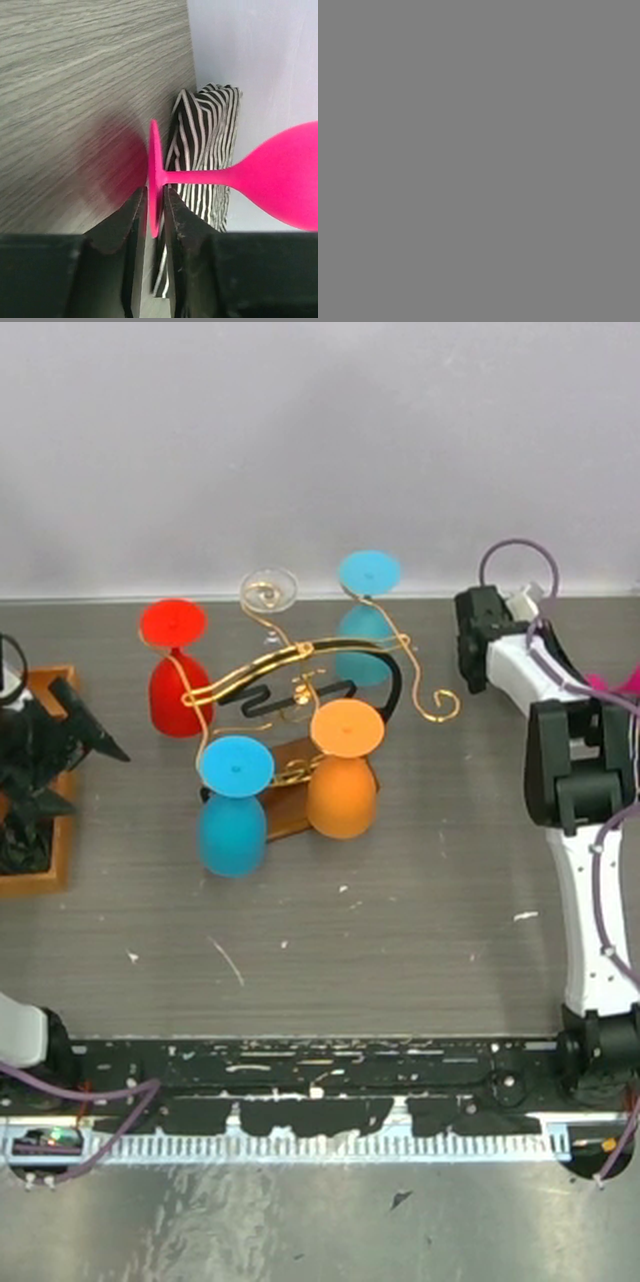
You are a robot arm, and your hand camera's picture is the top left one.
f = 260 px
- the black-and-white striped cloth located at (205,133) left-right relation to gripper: right
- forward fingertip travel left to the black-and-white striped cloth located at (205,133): 80 mm
